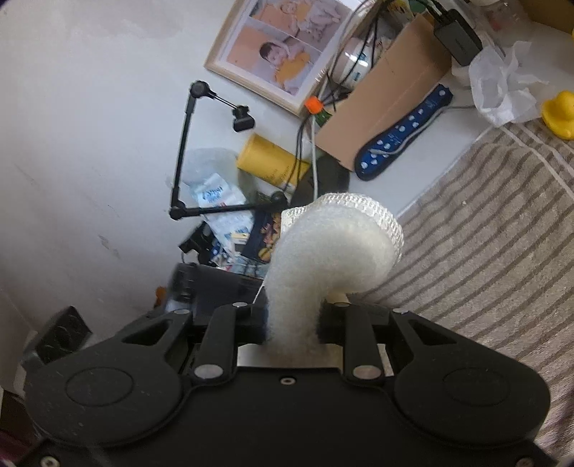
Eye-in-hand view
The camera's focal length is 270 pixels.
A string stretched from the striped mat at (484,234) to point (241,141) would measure 51.6 centimeters.
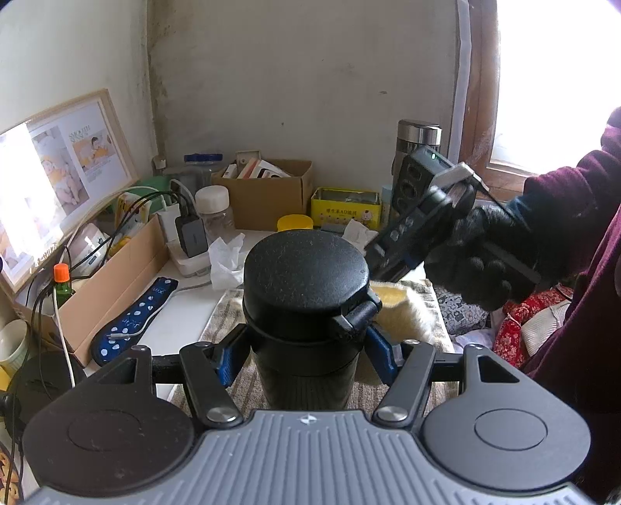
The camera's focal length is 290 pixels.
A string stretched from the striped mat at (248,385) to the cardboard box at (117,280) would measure 25.0 centimeters.
